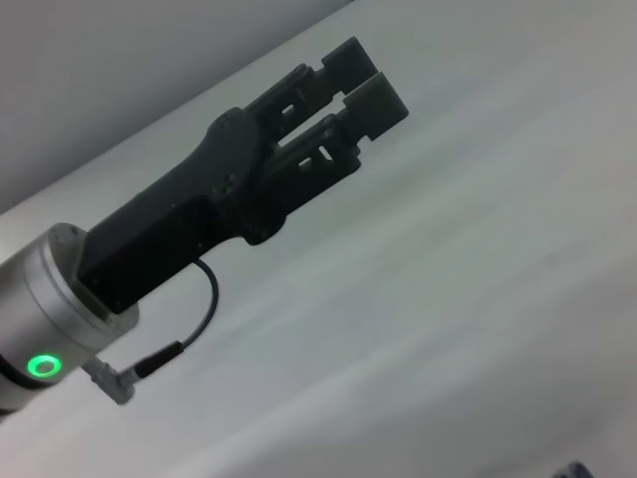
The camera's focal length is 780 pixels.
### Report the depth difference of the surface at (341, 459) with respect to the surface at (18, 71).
-10.6 inches

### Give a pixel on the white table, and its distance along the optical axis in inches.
(497, 241), 16.7 inches

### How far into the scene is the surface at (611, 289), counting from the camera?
14.8 inches

